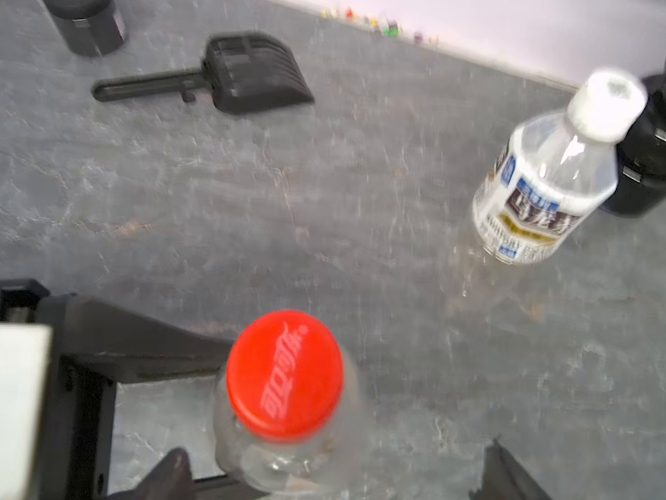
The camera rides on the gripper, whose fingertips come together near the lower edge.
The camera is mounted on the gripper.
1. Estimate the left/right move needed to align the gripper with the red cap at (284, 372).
Left 0.013 meters
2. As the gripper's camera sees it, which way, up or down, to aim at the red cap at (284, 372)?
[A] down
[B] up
B
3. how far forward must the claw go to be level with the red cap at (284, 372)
0.015 meters
